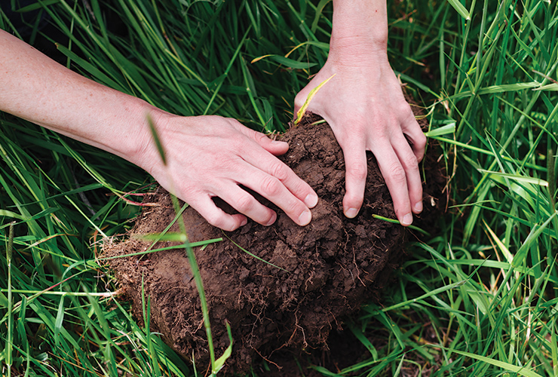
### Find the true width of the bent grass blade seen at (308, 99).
0.5 centimeters

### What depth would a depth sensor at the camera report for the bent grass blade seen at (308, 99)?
43.8 centimeters

